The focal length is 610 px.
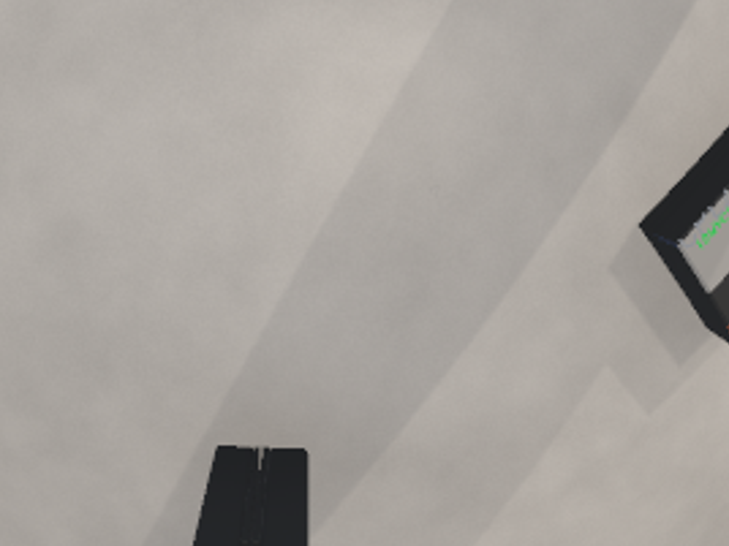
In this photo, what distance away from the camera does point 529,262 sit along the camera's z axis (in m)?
0.154

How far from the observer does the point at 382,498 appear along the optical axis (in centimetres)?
17.2

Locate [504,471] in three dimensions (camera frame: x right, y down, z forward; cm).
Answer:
(4.3, 6.0, 17.4)

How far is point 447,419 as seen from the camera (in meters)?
0.166

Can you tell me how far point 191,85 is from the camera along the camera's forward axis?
0.433 ft

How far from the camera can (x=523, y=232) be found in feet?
0.496

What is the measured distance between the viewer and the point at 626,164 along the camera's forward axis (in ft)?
0.487

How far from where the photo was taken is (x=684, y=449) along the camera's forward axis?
18.0 centimetres

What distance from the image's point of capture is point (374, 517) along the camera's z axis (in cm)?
17.4

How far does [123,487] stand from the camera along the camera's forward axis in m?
0.163

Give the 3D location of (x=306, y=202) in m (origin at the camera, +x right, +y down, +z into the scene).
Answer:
(-0.014, -0.017, 0.143)

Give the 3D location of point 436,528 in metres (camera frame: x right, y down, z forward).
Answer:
(0.024, 0.080, 0.178)
